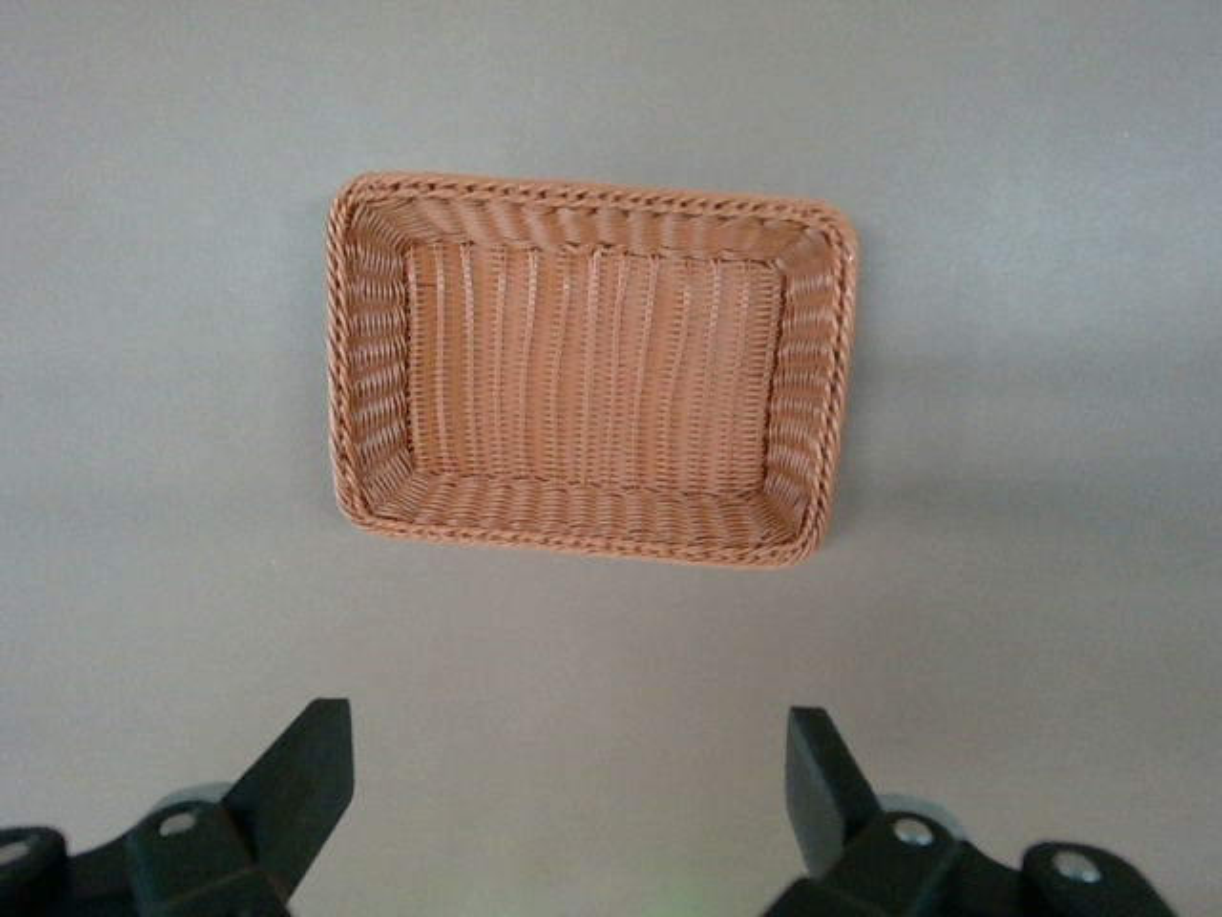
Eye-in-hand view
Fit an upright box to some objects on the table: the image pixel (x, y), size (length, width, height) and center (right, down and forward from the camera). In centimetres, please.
1. brown wicker basket: [573, 367], [34.3, 24.4, 6.1], [-1.7, -6.1, 52.4] cm

